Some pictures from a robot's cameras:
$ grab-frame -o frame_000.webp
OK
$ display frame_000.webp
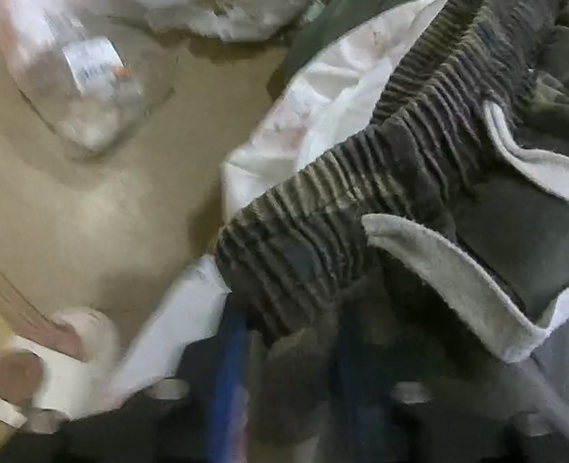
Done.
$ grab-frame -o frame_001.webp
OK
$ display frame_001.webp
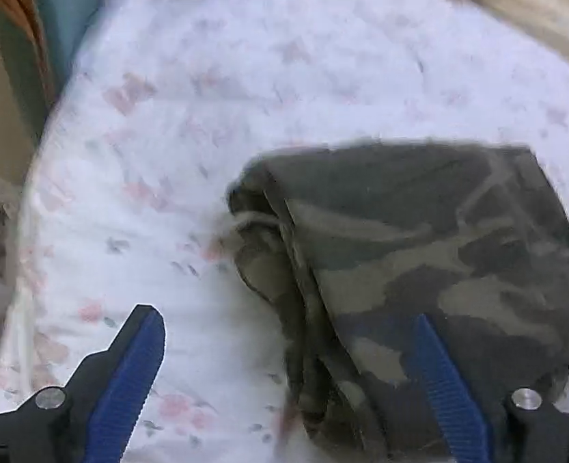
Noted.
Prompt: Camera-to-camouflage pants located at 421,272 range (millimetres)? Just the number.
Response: 260

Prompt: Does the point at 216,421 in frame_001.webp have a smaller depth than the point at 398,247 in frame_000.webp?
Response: No.

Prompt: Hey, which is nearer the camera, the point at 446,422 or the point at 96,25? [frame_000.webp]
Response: point at 446,422

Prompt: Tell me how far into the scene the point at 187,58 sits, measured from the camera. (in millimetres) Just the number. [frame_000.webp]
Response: 550

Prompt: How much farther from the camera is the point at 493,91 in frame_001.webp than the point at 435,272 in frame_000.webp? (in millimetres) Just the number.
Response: 450

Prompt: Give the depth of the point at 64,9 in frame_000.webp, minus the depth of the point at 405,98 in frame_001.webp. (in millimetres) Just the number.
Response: -117

